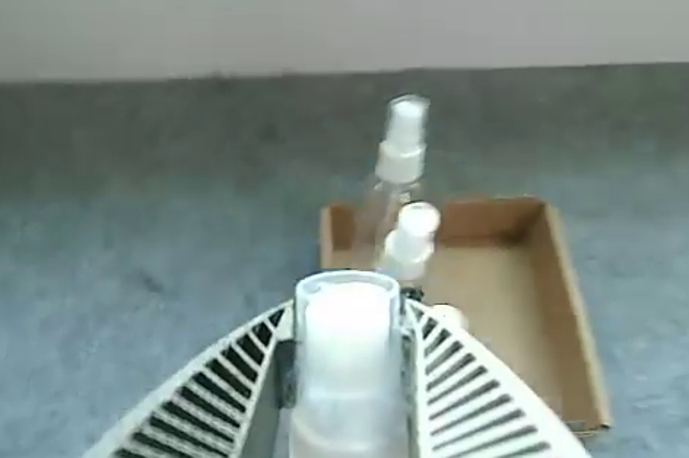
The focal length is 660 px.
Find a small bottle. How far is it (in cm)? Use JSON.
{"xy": [407, 244], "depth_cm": 30.8}
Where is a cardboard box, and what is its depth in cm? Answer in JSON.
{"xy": [501, 266], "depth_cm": 45.4}
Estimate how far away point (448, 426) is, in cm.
9.6
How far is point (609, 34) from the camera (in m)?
0.540
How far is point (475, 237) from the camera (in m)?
0.464
